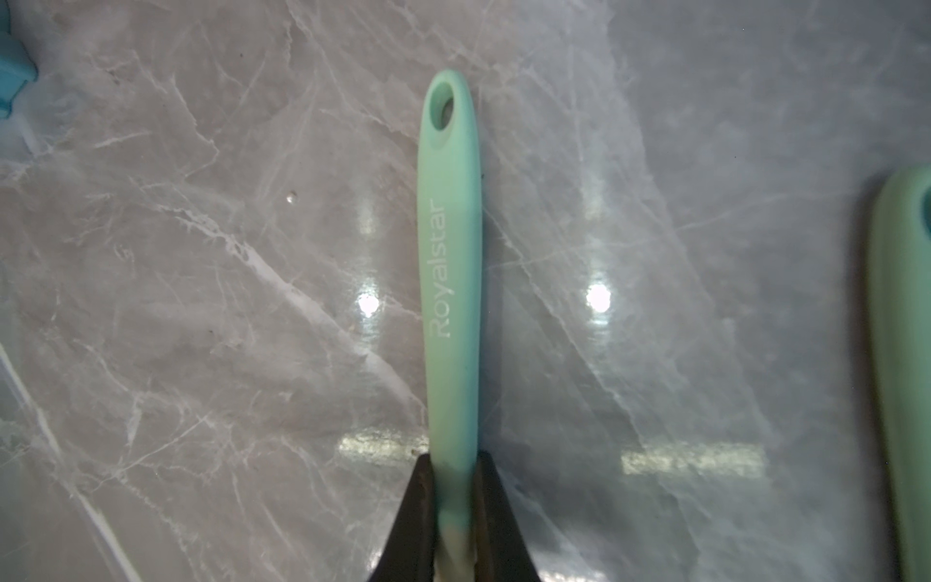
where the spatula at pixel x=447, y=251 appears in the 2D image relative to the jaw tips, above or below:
above
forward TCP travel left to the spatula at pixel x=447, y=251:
2 cm
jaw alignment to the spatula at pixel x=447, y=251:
0 cm left / 6 cm up
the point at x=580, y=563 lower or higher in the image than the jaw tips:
lower
